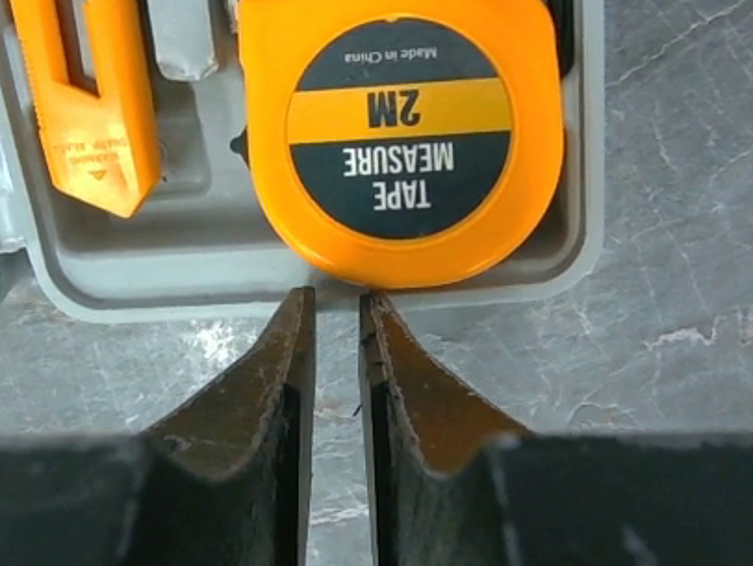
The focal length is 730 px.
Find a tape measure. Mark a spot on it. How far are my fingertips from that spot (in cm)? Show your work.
Where the fingertips would meet: at (335, 305), depth ≈ 14.9 cm
Tape measure: at (405, 104), depth ≈ 13.4 cm
Ahead = object depth − fingertip depth = 13.4 − 14.9 = -1.5 cm
Right of the fingertips ≈ 1.3 cm
Down from the fingertips ≈ -3.9 cm
Straight-line distance = √(ahead² + right² + down²) = √((-1.5)² + 1.3² + (-3.9)²) = 4.4 cm
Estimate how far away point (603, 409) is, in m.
0.181
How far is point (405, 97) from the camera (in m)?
0.134
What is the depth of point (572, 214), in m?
0.149
